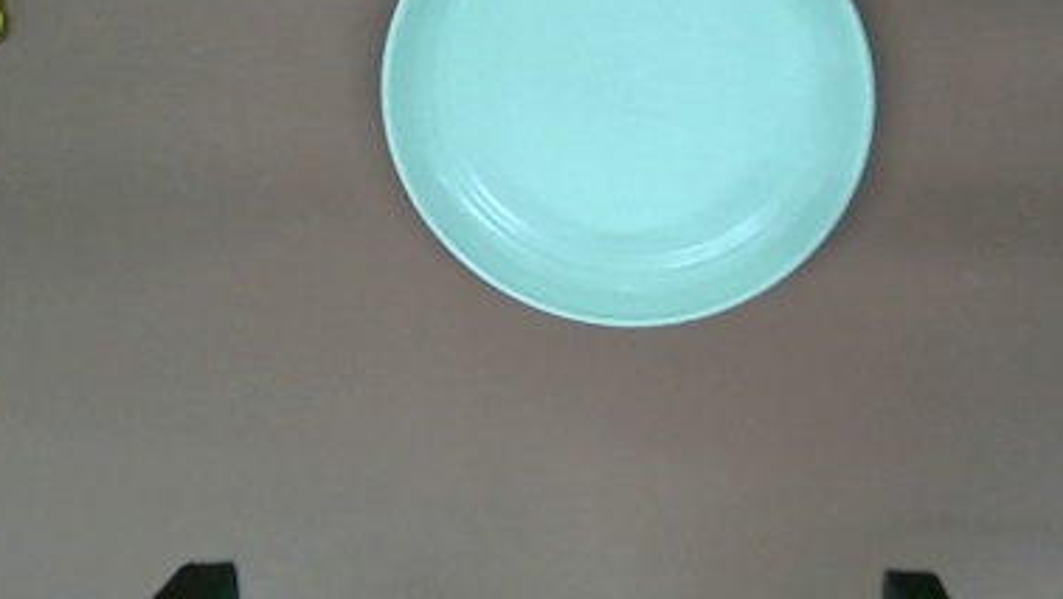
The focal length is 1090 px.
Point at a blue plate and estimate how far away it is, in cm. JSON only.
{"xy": [625, 88], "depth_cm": 45.6}
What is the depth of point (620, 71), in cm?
45.3
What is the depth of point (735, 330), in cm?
50.7
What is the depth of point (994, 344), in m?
0.50
